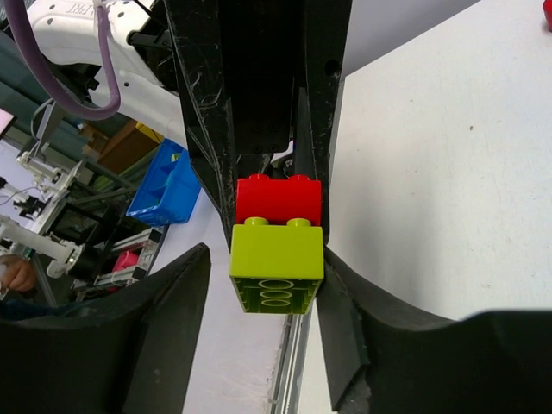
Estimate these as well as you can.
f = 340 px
[request] Give the straight-line distance between the green lego at (276, 260) and the tool tip. Use centimeters. Round it. Answer in JSON.
[reply] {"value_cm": 4}
